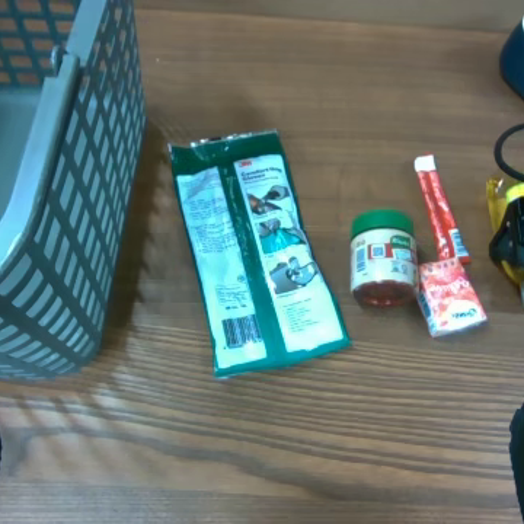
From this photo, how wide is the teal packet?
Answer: about 12.3 cm
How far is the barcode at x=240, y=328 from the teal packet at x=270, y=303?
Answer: about 4.0 cm
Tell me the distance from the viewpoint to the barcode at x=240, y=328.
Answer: about 47.5 cm
